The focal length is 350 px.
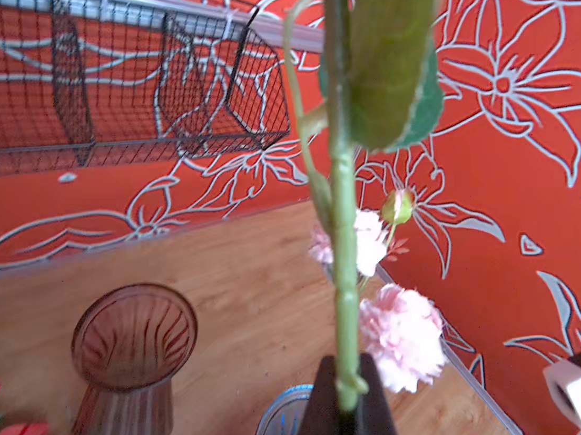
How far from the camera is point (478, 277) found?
27.66 inches

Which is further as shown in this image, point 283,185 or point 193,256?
point 283,185

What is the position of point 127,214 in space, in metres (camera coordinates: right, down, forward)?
(-0.273, -0.010, 0.666)

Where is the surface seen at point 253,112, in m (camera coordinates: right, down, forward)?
(-0.064, -0.183, 0.651)

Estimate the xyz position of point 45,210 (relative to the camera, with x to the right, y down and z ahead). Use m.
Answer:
(-0.349, -0.016, 0.579)

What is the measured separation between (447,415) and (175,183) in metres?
0.613

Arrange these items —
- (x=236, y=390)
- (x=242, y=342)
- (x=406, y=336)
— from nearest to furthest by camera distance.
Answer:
1. (x=406, y=336)
2. (x=236, y=390)
3. (x=242, y=342)

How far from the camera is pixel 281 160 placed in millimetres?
792

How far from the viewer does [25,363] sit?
1.710 ft

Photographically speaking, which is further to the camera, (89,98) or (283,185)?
(283,185)

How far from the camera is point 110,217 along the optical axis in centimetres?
65.0

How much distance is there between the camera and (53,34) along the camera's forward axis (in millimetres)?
402

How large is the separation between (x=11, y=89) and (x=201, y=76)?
0.218m

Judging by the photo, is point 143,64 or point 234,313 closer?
point 143,64

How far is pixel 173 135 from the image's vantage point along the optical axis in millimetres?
600

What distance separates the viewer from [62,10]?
382 millimetres

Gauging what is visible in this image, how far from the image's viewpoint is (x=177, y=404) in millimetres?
532

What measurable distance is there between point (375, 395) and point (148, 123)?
0.561 m

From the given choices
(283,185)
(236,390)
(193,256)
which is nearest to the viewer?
(236,390)

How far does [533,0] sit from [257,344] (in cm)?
71.1

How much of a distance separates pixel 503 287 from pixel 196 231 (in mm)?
615

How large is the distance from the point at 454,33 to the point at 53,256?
31.33 inches

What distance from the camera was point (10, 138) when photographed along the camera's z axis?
489 mm
